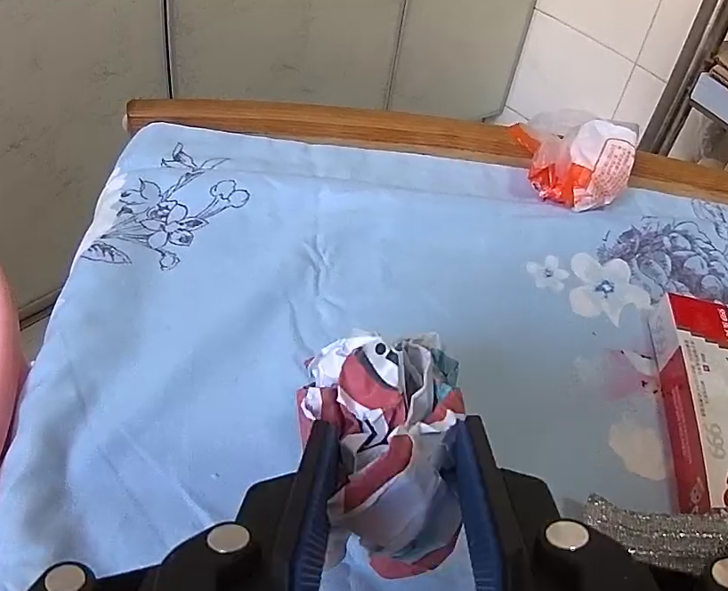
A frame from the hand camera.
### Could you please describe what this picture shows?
A two-fingered black gripper is closed around a crumpled red, white and teal printed item above a light blue floral cloth, with a crumpled plastic bag near the far wooden edge and a red-and-white box on the right.

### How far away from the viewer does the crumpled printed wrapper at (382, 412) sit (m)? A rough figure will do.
The crumpled printed wrapper at (382, 412) lies at roughly 0.12 metres from the camera.

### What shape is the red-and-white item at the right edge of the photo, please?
A rectangular box

